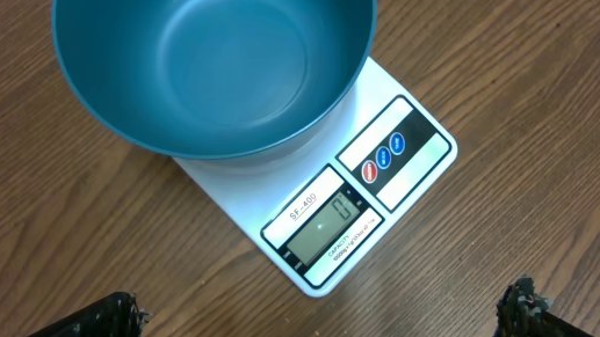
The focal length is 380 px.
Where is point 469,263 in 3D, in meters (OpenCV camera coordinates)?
(0.122, 0.068, 0.262)

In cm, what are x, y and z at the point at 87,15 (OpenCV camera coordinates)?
(-11.8, -8.5, 21.9)

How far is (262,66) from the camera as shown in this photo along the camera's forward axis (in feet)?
0.862

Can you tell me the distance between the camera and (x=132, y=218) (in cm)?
28.1

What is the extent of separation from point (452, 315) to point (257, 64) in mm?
222

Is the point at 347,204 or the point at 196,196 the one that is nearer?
the point at 347,204

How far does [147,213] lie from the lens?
28.1cm

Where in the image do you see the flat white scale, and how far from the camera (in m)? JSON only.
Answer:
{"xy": [349, 198], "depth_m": 0.257}

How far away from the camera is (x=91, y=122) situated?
0.298 meters

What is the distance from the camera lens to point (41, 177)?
0.291 m

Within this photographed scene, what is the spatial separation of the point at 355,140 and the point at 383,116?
0.027 metres

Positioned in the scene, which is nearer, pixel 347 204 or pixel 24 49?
pixel 347 204

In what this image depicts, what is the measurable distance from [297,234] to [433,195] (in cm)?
10.5

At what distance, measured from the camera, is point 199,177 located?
0.261 m

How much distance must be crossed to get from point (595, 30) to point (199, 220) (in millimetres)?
351

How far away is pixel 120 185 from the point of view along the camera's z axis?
0.286 meters

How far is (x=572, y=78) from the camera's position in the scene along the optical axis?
0.288 meters

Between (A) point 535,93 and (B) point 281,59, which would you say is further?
(A) point 535,93
